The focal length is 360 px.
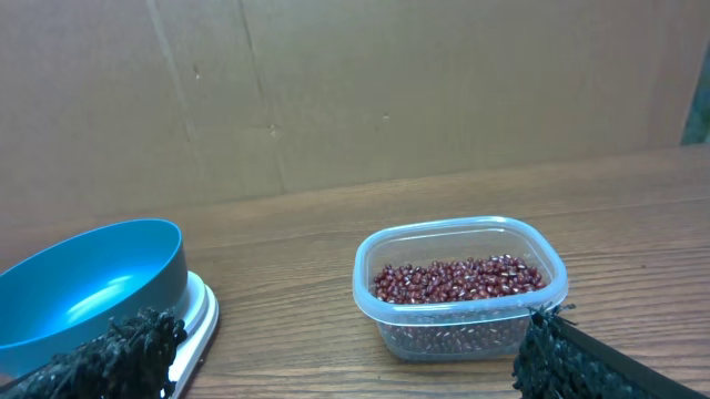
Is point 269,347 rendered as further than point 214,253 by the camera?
No

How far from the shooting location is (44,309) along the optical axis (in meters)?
0.340

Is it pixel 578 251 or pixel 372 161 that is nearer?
pixel 578 251

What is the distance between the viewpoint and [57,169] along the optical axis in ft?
2.149

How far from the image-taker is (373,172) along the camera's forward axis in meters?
0.632

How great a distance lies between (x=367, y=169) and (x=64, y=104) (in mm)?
526

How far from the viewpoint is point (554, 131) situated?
0.589 m

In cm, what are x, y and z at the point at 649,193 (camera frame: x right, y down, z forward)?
(39.0, -0.5, 46.7)

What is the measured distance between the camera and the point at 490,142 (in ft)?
1.972

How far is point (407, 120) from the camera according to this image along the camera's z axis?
1.937ft

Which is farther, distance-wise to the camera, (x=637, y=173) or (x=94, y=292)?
(x=637, y=173)

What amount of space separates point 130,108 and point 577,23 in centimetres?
71.3

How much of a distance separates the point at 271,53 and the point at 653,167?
600 millimetres

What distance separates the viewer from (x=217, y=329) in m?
0.365

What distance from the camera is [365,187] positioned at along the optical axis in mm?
622

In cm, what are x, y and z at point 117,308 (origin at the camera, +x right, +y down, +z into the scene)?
(-17.1, 8.1, 26.0)

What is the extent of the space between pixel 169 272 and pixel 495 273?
273 mm

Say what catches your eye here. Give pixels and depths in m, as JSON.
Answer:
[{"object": "bowl", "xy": [90, 289], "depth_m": 0.369}, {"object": "beans", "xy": [460, 280], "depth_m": 0.301}, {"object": "scale", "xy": [200, 310], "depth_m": 0.343}, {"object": "tub", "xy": [460, 331], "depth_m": 0.259}]
